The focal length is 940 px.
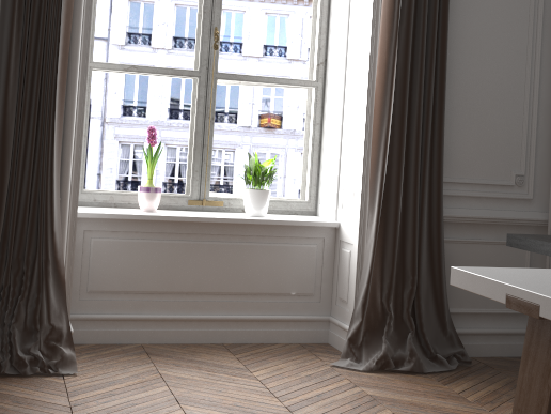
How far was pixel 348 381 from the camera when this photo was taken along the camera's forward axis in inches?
182

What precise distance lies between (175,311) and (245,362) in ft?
1.81

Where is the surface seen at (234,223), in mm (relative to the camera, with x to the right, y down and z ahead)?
(-224, 84, 5210)

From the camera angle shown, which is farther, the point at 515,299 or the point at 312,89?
the point at 312,89

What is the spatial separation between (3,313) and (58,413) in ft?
2.69

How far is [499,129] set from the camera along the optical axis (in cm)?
529

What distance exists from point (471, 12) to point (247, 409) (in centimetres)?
254

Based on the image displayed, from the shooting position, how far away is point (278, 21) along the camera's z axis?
844cm

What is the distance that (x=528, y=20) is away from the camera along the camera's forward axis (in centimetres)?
529

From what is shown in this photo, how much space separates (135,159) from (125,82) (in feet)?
2.22

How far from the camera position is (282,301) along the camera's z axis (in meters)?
5.38

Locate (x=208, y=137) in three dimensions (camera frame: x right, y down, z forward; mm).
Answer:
(-387, -405, 5484)

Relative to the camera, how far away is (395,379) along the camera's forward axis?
15.4ft

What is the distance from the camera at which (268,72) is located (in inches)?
333

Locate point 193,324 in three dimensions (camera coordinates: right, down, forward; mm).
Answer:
(-442, 632, 5237)

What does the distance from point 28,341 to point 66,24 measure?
4.88 ft

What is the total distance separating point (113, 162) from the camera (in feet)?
27.0

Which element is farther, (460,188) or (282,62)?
(282,62)

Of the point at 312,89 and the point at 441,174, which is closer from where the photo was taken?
the point at 441,174

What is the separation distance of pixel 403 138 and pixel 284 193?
3656 millimetres

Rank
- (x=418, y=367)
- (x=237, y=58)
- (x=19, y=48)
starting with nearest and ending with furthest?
(x=19, y=48), (x=418, y=367), (x=237, y=58)

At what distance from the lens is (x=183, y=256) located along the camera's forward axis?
5199 mm

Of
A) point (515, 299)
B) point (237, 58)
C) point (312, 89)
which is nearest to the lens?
point (515, 299)
